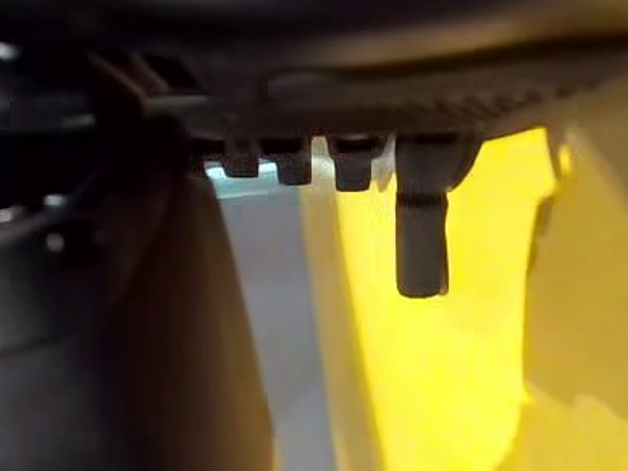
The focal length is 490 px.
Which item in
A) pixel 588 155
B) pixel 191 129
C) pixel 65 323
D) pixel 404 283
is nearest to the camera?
pixel 65 323

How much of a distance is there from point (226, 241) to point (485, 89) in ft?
0.15

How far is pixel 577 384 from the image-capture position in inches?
4.48

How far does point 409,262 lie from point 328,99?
86 mm

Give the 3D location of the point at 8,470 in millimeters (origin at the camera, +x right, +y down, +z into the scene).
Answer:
(-32, 25, 51)

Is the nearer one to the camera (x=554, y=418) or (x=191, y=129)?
(x=191, y=129)

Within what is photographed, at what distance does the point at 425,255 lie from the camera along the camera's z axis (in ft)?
0.46

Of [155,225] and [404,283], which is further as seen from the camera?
[404,283]

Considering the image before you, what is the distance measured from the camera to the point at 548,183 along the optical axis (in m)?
0.11

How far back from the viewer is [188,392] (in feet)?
0.20

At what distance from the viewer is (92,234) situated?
46 millimetres

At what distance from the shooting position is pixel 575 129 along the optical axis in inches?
3.98

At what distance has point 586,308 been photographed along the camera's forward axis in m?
0.11

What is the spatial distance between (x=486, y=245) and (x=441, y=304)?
35mm

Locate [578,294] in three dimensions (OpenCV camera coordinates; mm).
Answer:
(56, 12, 109)

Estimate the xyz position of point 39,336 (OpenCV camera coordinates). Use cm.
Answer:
(-2.5, 0.9, 4.4)

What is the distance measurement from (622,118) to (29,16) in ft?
0.31

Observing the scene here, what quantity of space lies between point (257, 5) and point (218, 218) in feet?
0.12

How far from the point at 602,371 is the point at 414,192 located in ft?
0.18

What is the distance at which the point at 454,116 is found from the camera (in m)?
0.07

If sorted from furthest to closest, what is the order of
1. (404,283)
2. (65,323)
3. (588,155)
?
(404,283) → (588,155) → (65,323)

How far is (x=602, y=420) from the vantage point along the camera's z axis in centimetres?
10.8
